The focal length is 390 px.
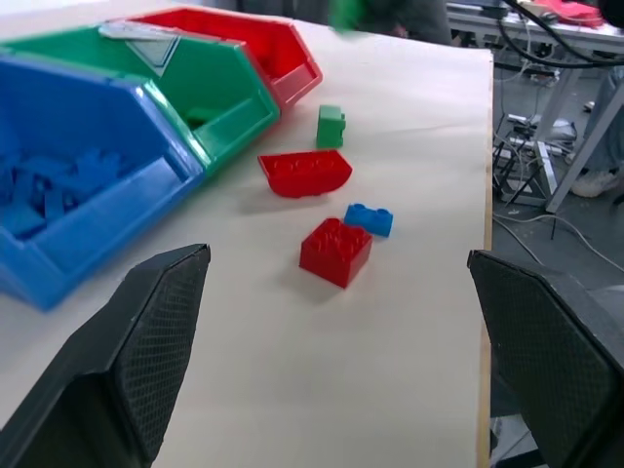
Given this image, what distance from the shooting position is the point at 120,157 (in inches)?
9.64

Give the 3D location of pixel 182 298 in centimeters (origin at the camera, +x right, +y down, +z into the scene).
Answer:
(-2.7, 1.3, 8.0)

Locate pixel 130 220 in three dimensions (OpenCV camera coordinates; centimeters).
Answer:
(-9.4, -0.7, 19.9)

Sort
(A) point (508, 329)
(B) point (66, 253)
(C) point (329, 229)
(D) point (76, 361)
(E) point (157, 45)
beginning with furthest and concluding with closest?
(E) point (157, 45)
(C) point (329, 229)
(B) point (66, 253)
(A) point (508, 329)
(D) point (76, 361)

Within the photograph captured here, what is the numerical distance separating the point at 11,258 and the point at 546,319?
191 mm

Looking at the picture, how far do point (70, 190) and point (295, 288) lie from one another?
0.158 meters

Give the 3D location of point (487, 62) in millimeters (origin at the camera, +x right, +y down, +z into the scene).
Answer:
(305, -298, 655)

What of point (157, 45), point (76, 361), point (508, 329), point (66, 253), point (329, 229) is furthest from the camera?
point (157, 45)

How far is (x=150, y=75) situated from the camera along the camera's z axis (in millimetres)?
354

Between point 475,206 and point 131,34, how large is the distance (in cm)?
32.7

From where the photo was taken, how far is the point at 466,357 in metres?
0.178

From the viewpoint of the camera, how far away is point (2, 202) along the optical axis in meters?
0.229

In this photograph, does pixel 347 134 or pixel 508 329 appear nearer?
pixel 508 329

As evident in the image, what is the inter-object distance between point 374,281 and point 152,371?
164 mm

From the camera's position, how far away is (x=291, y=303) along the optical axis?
203mm

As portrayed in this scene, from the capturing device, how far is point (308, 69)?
41.3cm

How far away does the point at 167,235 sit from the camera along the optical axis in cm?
24.1

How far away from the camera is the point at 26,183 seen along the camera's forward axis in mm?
243

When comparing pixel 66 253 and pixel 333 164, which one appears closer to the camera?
pixel 66 253

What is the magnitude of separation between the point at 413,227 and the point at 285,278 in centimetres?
9.7

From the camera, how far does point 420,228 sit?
0.256m

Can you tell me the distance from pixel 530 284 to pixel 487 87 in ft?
1.791

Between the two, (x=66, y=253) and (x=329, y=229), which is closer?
(x=66, y=253)
